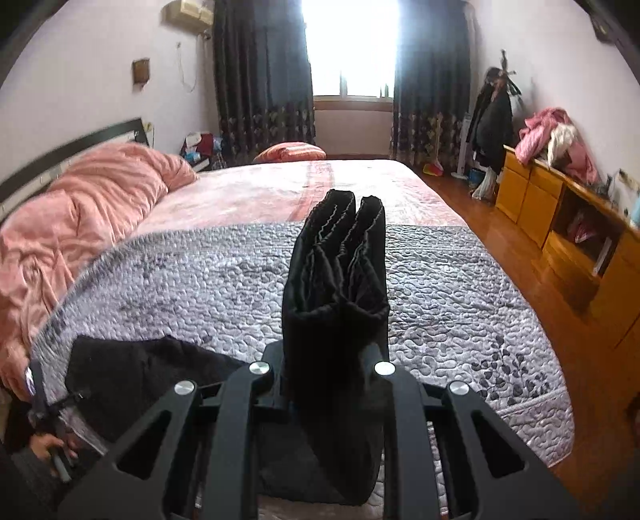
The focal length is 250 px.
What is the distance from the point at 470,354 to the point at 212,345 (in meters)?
0.522

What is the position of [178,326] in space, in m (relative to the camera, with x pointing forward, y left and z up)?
(0.482, 0.323, -0.146)

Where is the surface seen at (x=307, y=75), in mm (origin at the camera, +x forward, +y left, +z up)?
(2447, 155, 2358)

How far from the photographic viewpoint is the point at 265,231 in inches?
31.59

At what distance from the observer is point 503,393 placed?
1.041ft

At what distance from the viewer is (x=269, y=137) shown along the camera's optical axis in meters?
2.940

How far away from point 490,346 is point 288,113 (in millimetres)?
3245

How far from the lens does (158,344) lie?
0.393 metres

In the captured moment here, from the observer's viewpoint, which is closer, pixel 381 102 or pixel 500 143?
pixel 500 143

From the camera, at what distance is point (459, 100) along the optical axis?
2.516 meters

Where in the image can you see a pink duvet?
(72,212)

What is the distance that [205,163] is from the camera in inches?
83.88

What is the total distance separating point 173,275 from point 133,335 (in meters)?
0.227

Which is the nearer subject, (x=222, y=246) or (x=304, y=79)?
(x=222, y=246)

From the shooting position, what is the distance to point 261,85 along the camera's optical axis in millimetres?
2496

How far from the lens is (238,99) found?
2568 mm

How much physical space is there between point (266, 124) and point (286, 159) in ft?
4.774

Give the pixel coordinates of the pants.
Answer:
(336, 272)

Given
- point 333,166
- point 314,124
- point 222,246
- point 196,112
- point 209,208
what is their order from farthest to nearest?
point 314,124 → point 196,112 → point 333,166 → point 209,208 → point 222,246
